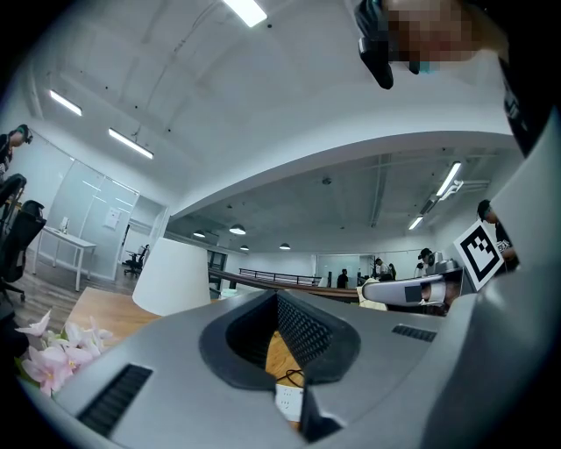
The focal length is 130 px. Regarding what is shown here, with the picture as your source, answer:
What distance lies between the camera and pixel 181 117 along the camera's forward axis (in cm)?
193.9

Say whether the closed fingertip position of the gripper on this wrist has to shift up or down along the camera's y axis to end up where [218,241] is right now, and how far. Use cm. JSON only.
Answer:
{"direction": "down", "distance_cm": 74.4}

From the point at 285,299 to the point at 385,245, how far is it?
626.2 cm

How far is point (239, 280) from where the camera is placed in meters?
1.126

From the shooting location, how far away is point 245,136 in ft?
7.279

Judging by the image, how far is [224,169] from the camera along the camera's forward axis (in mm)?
2113

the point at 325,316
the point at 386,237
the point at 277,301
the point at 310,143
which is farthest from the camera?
the point at 386,237

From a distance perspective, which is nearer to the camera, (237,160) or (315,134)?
(315,134)

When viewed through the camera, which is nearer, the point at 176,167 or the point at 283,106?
the point at 283,106

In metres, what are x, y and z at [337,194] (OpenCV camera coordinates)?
(1.656, -0.852, 3.417)

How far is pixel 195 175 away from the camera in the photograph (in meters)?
3.039

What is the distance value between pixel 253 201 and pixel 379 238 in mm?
5172

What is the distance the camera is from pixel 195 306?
24.2 cm

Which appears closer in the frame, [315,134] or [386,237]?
[315,134]

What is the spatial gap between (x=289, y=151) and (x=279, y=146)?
0.244 meters

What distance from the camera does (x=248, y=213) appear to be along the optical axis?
4954mm

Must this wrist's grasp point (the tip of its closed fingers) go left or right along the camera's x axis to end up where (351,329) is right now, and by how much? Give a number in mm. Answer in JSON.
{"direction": "right", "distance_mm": 26}

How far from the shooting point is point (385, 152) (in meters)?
0.923

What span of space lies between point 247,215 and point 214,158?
2630mm

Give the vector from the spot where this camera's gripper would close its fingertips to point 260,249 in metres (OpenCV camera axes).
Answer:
(-0.790, 1.066, 5.847)

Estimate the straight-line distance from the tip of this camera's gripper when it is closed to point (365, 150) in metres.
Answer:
1.379

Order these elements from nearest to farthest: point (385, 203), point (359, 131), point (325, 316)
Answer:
point (325, 316)
point (359, 131)
point (385, 203)

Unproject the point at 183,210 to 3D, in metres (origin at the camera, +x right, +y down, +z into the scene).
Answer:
(-2.209, -0.354, 2.718)

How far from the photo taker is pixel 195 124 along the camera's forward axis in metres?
2.133

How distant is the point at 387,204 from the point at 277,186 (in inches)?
140.98

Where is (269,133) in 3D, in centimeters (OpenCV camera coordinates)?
(-12.6, -138.9, 177.4)

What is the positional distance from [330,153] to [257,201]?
10.619ft
